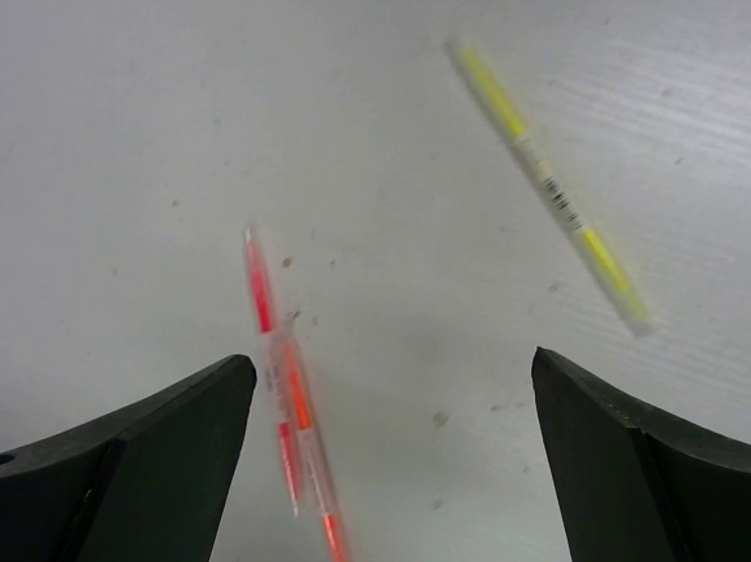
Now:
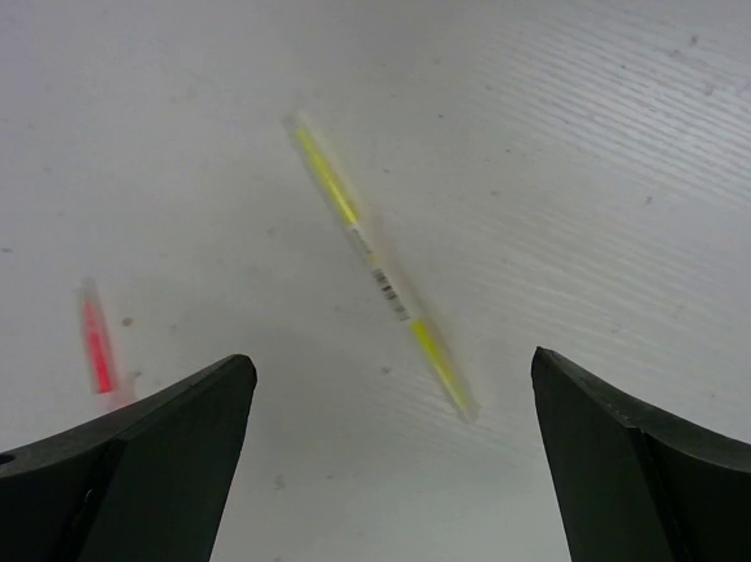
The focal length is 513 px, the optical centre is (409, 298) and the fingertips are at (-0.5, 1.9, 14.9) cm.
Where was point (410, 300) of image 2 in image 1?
[582, 207]
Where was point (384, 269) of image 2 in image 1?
[555, 176]
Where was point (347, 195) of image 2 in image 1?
[513, 107]
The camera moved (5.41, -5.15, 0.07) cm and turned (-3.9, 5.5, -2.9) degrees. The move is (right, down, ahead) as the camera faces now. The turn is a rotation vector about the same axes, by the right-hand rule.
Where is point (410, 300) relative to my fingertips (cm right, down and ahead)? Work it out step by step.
Same point in image 1: (582, 207)
Lens distortion: small
Corrected for the turn = (582, 207) rotated by (3.9, -5.5, 2.9) degrees = (536, 181)
Disparity in x = 536 - 410 = 126 px
Pixels from centre = 536 - 409 = 127 px
Depth = (focal length * move right - pixels from centre * move ahead) / disparity = (513 * 5.41 - 127 * 0.07) / 126 = (2775.33 - 8.89) / 126 = 2766.44 / 126 = 22.0 cm
Right of the camera = (x - centre x) * depth / focal length = (410 - 409) * 22.0 / 513 = 0.0 cm
Down from the camera = (y - centre y) * depth / focal length = (300 - 298) * 22.0 / 513 = 0.1 cm
From the fingertips = (right, down, depth) - fingertips = (0.0, 0.1, 22.0) - (-0.5, 1.9, 14.9) = (0.5, -1.8, 7.1) cm
Would closing now pinch that exact spot? no
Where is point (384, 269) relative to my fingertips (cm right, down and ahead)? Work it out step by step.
Same point in image 1: (555, 176)
Lens distortion: small
Corrected for the turn = (555, 176) rotated by (3.9, -5.5, 2.9) degrees = (512, 148)
Disparity in x = 512 - 384 = 128 px
Pixels from centre = 512 - 409 = 103 px
Depth = (focal length * move right - pixels from centre * move ahead) / disparity = (513 * 5.41 - 103 * 0.07) / 128 = (2775.33 - 7.21) / 128 = 2768.12 / 128 = 21.6 cm
Right of the camera = (x - centre x) * depth / focal length = (384 - 409) * 21.6 / 513 = -1.1 cm
Down from the camera = (y - centre y) * depth / focal length = (269 - 298) * 21.6 / 513 = -1.2 cm
From the fingertips = (right, down, depth) - fingertips = (-1.1, -1.2, 21.6) - (-0.5, 1.9, 14.9) = (-0.6, -3.1, 6.7) cm
Would closing now pinch that exact spot? no
